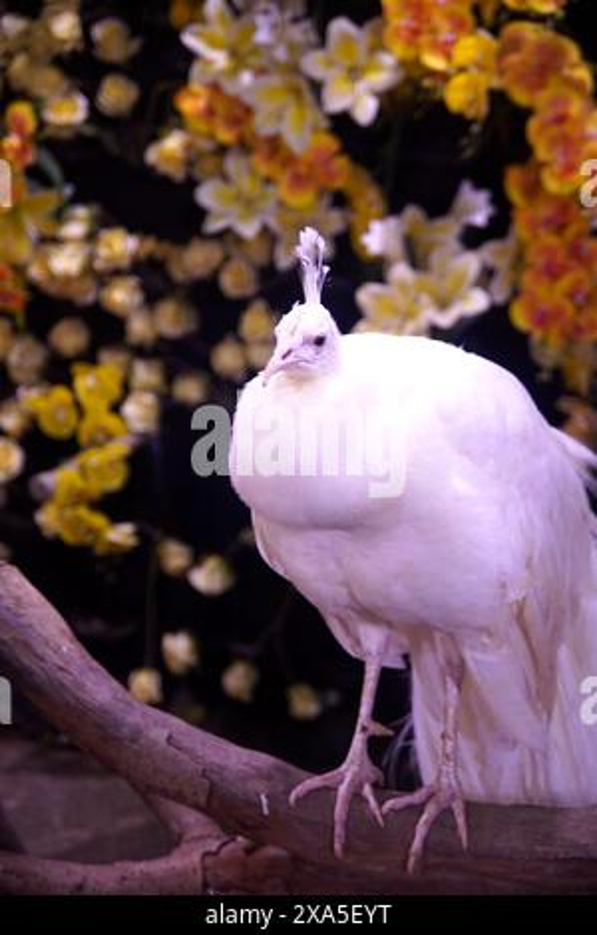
1 m: is the blurred flower at <353, 68> farther than that from the camera? Answer in JSON.
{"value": true}

Guess how far pixel <84, 581> is from the lens. In meters, please. Answer in JSON.
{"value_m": 2.83}

Guess how far pixel <68, 595> is from the lens. In meters, please. Answer in JSON.
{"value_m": 2.84}

Distance, the blurred flower at <353, 68> to pixel <408, 478>? In meters, please. Answer in JSON.
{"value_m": 0.72}

Give me the difference in range between pixel <82, 122> and pixel <408, 478>, the first being farther. In meters, please. Answer in JSON.
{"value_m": 0.79}

